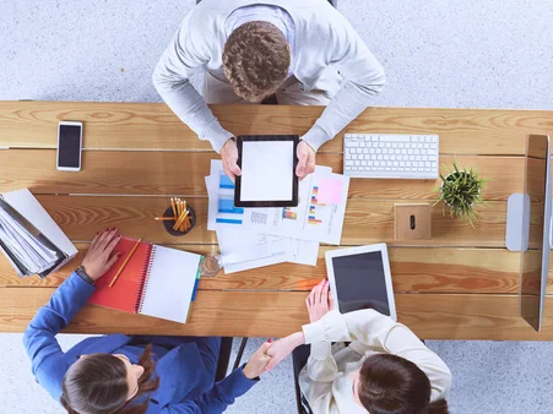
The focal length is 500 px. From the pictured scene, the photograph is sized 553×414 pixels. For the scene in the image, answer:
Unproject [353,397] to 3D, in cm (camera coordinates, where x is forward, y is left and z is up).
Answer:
(152, -23, -58)

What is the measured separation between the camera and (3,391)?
90.8 inches

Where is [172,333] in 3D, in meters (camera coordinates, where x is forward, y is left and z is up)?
(1.65, 0.34, -0.42)

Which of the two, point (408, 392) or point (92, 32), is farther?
point (92, 32)

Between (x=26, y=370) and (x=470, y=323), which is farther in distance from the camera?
(x=26, y=370)

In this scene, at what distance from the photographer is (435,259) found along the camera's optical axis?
1643 millimetres

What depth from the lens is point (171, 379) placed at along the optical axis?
1607 mm

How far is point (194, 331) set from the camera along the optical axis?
5.40ft

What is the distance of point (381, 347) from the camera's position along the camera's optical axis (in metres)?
1.59

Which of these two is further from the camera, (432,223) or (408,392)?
(432,223)

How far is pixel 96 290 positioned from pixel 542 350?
1942 millimetres

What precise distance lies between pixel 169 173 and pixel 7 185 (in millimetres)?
528

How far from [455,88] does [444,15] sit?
13.3 inches

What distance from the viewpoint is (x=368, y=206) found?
1640mm

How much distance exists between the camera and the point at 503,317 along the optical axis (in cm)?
165

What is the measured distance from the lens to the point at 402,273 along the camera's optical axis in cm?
165

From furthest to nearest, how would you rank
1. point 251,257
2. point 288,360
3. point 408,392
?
1. point 288,360
2. point 251,257
3. point 408,392

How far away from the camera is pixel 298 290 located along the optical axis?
1.65 meters

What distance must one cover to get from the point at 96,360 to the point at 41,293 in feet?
1.34

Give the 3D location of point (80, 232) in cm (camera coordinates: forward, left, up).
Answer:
(165, 64, -8)

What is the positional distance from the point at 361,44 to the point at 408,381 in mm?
951

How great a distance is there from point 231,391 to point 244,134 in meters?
0.83

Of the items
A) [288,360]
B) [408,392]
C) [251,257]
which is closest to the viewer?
[408,392]
